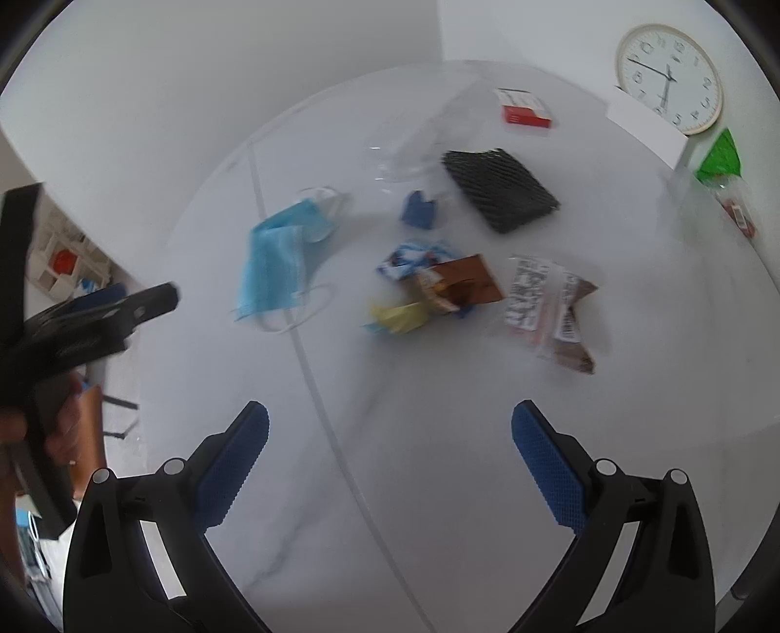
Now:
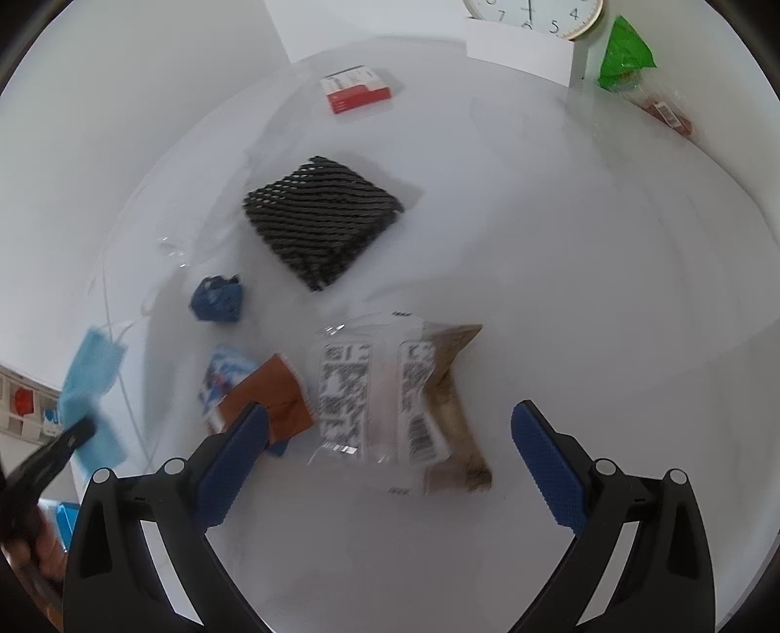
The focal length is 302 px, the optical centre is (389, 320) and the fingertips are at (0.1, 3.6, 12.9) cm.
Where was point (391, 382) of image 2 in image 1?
[558, 288]
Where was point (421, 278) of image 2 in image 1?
[563, 252]
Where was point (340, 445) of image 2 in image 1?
[519, 314]
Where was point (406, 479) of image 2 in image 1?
[550, 350]
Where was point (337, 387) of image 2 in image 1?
[525, 281]
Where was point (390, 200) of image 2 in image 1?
[550, 198]
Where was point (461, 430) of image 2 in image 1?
[580, 335]
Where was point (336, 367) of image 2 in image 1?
[527, 271]
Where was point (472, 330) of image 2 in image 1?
[593, 287]
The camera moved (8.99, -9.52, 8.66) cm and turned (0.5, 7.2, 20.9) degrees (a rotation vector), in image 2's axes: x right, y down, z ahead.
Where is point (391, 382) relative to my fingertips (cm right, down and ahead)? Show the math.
Match in image 1: (558, 288)
Lens distortion: too large to triangulate
Depth ≈ 14.2 cm
Right of the camera = (x - centre x) × depth / focal length = (391 - 389) × 14.2 / 302 = 0.1 cm
Down from the camera = (y - centre y) × depth / focal length = (382 - 320) × 14.2 / 302 = 2.9 cm
Offset = (right, down, depth) - fingertips = (0.1, 2.9, 14.2) - (0.1, 3.6, 12.9) = (0.0, -0.7, 1.3) cm
Between the fingers? maybe
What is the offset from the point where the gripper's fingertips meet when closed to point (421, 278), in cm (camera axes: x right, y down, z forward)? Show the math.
Match in image 1: (563, 252)
Lens distortion: too large to triangulate
Depth ≈ 21.0 cm
Right of the camera = (x - centre x) × depth / focal length = (421 - 389) × 21.0 / 302 = 2.2 cm
Down from the camera = (y - centre y) × depth / focal length = (278 - 320) × 21.0 / 302 = -2.9 cm
Offset = (right, down, depth) - fingertips = (2.2, -2.9, 21.0) - (0.1, 3.6, 12.9) = (2.1, -6.5, 8.1) cm
Between the fingers? no
